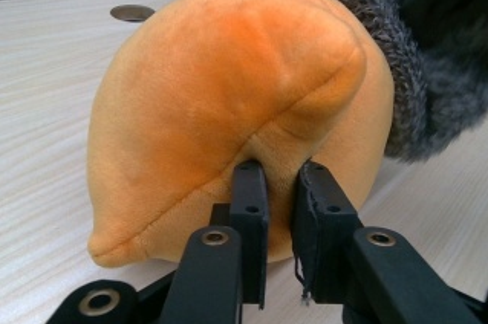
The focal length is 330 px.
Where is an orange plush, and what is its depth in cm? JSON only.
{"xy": [248, 75], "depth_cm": 10.6}
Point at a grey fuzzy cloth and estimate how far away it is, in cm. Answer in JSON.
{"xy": [468, 57], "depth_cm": 14.4}
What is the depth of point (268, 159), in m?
0.095
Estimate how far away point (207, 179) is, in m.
0.097
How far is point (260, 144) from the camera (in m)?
0.093
